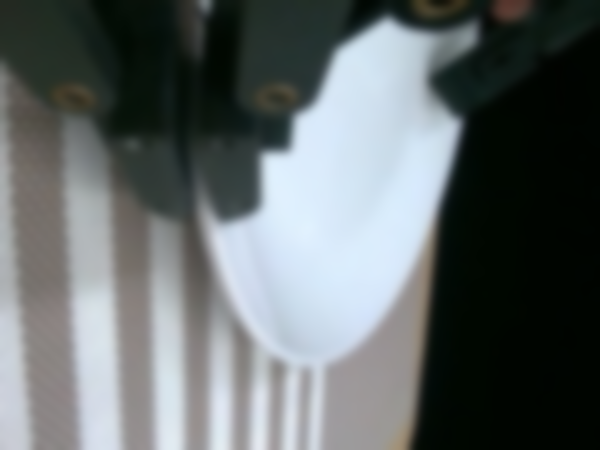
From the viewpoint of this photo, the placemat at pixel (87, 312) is 10.5 cm away.
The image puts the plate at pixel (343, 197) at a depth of 19.9 cm.
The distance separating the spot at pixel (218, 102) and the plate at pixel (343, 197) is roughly 12.9 cm.
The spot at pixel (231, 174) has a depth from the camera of 8.2 cm.
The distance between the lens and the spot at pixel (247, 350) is 16.6 cm.
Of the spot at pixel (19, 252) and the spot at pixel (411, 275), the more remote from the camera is the spot at pixel (411, 275).
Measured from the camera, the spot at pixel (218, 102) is 7.3 cm away.
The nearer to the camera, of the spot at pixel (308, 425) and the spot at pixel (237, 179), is the spot at pixel (237, 179).
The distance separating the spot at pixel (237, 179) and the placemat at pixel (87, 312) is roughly 4.9 cm.
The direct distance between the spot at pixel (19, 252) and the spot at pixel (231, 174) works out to 4.3 cm.
